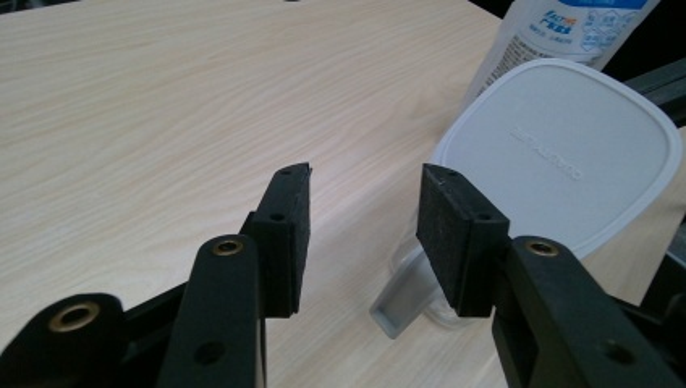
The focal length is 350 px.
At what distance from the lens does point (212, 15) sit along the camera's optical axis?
417mm

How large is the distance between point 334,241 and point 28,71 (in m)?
0.32

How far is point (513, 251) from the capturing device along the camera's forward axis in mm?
72

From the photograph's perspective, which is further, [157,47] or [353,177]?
[157,47]

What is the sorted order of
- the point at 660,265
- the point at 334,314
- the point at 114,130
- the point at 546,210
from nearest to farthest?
the point at 546,210 → the point at 334,314 → the point at 114,130 → the point at 660,265

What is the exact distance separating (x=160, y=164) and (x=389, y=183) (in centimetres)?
18.6

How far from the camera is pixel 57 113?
0.963ft

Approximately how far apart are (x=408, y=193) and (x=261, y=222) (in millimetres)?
229

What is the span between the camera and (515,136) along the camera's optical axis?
0.550 ft

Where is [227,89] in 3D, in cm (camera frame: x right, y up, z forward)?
(-11.3, 10.2, 34.2)

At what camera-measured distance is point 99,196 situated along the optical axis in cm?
25.4

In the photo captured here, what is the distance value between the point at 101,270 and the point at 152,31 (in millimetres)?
282

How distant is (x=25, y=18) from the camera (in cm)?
36.0

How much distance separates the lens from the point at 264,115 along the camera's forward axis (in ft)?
1.08

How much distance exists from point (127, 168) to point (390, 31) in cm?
35.0

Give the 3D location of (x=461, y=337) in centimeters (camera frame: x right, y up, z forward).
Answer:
(7.9, -9.5, 23.2)

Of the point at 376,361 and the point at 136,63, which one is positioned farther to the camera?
the point at 136,63

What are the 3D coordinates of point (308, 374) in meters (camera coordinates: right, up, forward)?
(-0.020, -0.105, 0.205)

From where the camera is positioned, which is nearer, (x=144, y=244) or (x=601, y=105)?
(x=601, y=105)

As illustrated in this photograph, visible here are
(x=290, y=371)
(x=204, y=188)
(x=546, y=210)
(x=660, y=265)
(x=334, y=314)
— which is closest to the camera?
(x=546, y=210)

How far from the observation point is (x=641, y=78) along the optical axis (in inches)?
5.91

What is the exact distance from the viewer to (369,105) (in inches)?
14.09

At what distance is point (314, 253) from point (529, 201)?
14.6 cm
